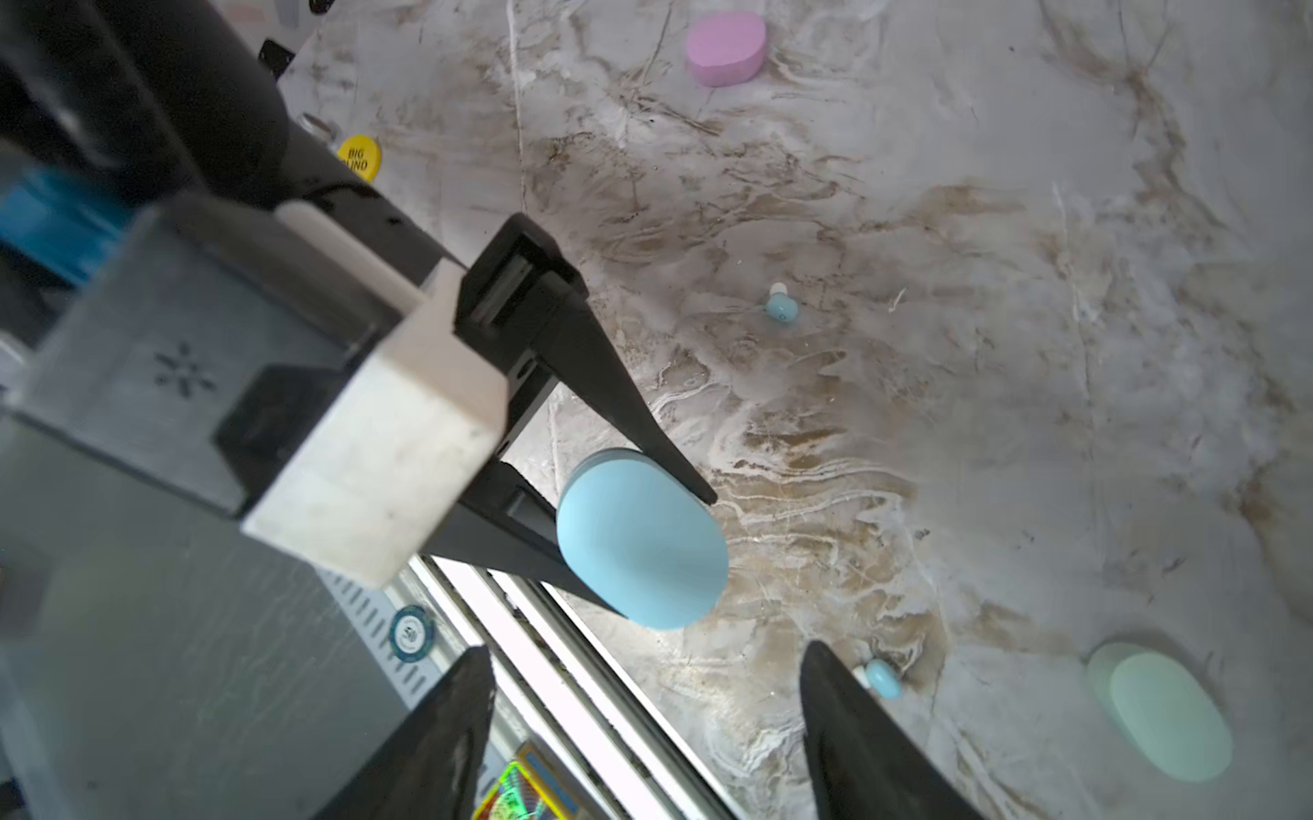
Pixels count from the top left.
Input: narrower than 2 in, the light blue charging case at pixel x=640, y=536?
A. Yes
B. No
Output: A.
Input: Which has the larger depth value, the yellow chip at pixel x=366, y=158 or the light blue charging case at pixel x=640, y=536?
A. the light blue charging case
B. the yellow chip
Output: B.
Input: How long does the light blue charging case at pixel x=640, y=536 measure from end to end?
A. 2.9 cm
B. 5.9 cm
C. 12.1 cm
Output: B.
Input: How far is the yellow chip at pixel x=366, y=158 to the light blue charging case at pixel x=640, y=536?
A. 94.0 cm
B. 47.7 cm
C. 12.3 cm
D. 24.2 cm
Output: B.
